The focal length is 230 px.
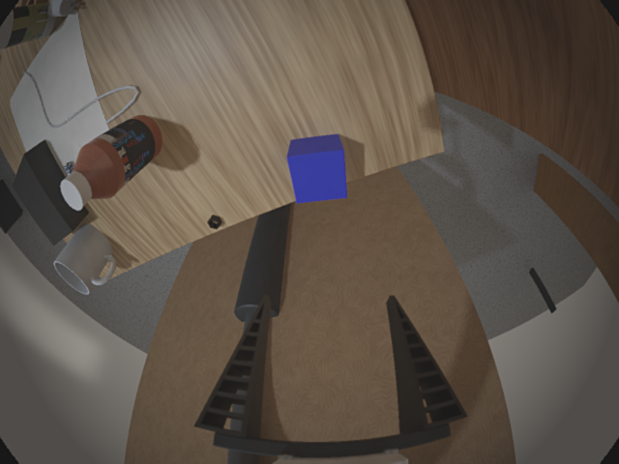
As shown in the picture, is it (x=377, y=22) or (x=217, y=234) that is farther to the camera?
(x=217, y=234)

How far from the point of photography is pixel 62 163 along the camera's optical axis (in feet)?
0.66

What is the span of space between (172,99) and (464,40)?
41.1 cm

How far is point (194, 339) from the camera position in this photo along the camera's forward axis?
0.43 metres

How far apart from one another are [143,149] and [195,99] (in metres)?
0.07

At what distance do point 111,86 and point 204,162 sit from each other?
0.510ft

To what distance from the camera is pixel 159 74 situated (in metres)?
0.16

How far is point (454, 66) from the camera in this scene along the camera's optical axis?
28.1cm

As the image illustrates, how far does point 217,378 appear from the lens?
345 millimetres

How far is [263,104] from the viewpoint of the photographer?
190 mm

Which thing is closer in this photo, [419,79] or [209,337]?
[419,79]

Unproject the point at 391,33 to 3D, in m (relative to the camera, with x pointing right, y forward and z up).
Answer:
(0.071, 0.140, 0.174)

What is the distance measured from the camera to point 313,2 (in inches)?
4.91

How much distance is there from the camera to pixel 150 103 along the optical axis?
17.6cm

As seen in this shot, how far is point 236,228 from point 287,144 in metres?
0.54

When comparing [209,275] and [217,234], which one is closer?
[209,275]

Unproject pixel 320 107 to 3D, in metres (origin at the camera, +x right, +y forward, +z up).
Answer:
(0.010, 0.192, 0.115)
